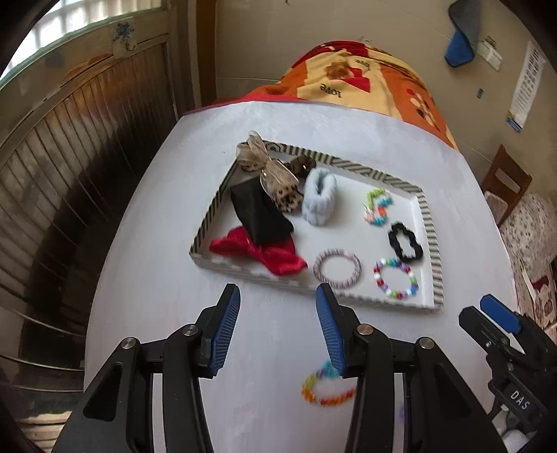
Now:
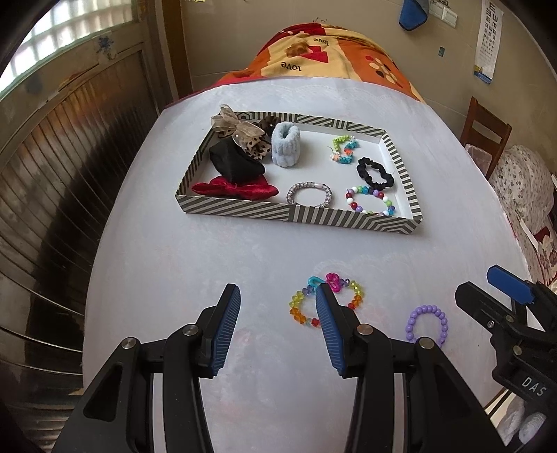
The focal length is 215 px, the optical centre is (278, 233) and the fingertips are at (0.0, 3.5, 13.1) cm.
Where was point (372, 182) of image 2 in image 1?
[402, 254]
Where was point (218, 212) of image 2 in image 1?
[235, 274]
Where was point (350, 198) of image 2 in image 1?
[378, 274]
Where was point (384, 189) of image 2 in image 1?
[411, 261]
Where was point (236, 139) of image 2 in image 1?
[263, 182]
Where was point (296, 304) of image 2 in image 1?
[308, 385]
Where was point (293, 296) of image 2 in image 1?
[307, 378]
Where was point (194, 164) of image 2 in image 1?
[212, 210]
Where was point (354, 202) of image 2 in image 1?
[381, 279]
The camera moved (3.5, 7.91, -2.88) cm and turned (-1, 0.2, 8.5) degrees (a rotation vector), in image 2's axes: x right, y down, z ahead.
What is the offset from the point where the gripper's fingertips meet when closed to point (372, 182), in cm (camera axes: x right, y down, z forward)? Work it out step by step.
Same point in image 1: (402, 254)
Lens distortion: too large to triangulate
Depth by eye ≈ 30.5 cm
Right of the camera ≈ 14.6 cm
Down from the camera ≈ -8.1 cm
Offset = (right, down, depth) - fingertips = (14.6, -8.1, 30.5) - (0.0, 3.5, 13.1) = (14.6, -11.6, 17.4) cm
Between the fingers? no
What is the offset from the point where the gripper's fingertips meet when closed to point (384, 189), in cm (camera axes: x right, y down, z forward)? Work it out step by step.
Same point in image 1: (411, 261)
Lens distortion: too large to triangulate
Depth by eye ≈ 30.2 cm
Right of the camera ≈ 16.6 cm
Down from the camera ≈ -7.0 cm
Offset = (right, down, depth) - fingertips = (16.6, -7.0, 30.2) - (0.0, 3.5, 13.1) = (16.6, -10.5, 17.1) cm
Between the fingers? no
